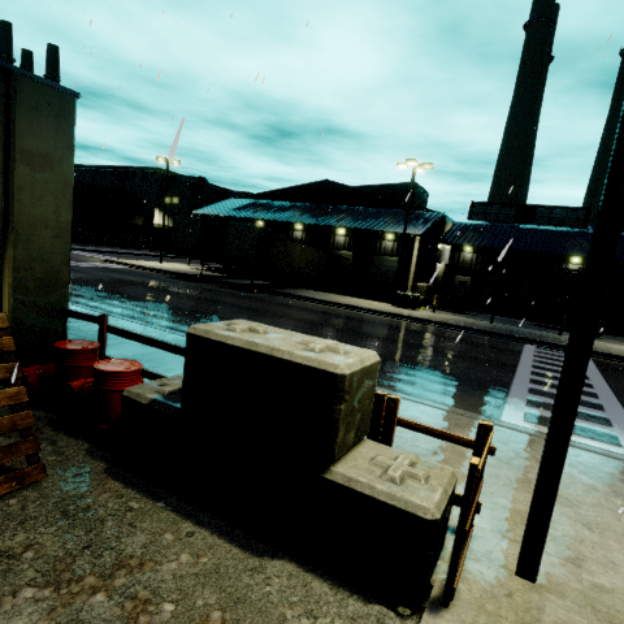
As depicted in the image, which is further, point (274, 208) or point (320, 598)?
point (274, 208)

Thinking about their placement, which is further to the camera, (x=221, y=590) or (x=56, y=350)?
(x=56, y=350)

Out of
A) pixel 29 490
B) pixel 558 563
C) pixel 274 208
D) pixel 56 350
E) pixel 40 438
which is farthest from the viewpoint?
pixel 274 208

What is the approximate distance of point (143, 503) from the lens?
4544mm

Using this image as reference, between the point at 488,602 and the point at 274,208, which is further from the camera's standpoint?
the point at 274,208

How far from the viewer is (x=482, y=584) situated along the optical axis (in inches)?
148

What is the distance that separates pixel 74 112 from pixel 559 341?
23531 mm

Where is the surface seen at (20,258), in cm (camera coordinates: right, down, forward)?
(-473, -87, 687)

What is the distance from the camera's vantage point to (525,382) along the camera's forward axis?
12.9 m

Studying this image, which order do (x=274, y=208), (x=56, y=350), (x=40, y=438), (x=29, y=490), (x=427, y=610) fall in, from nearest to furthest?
(x=427, y=610), (x=29, y=490), (x=40, y=438), (x=56, y=350), (x=274, y=208)

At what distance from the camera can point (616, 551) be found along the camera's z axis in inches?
176

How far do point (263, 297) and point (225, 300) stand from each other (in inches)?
178

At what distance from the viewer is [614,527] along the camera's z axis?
496 centimetres

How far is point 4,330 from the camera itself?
4854 millimetres

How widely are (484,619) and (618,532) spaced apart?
2.71 meters

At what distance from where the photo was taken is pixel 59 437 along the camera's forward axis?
18.8 feet

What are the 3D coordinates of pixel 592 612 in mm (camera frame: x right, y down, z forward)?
(2481, 2665, 3566)

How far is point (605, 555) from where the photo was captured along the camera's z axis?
4.39 m

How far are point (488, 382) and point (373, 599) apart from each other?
9912 mm

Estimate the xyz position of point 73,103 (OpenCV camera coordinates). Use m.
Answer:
(-4.01, -3.51, 7.18)

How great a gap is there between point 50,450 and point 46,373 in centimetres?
171

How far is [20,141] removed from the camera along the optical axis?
6600 millimetres

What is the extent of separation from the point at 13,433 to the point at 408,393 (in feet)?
26.0
